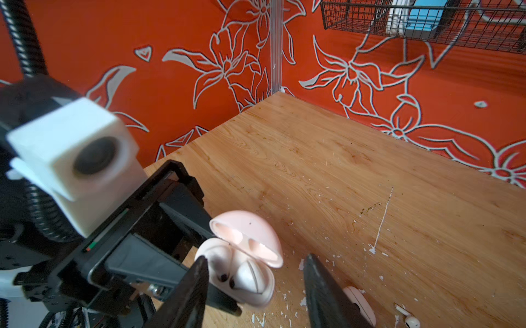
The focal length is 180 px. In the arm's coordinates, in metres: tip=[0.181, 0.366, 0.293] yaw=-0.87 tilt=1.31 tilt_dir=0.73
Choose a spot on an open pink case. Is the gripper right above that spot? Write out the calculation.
Open pink case: at (256, 231)
Going straight down, the gripper lands at: (259, 269)
Error right in the picture ≈ -0.001 m
Error up in the picture ≈ 0.016 m
Picture right, in the arm's axes = (cos(yaw), sin(yaw)) = (cos(-0.87), sin(-0.87)) = (0.645, -0.764)
Picture up, in the arm's axes = (-sin(yaw), cos(yaw)) = (0.764, 0.645)
Move = error right × picture right + error up × picture up = -0.001 × (0.645, -0.764) + 0.016 × (0.764, 0.645) = (0.012, 0.011) m
Target = tip + move = (0.181, 0.366) + (0.012, 0.011) = (0.193, 0.377) m
Length of the move = √(0.012² + 0.011²) = 0.016 m
Lined up (within 0.02 m)? 0.016 < 0.02, so yes
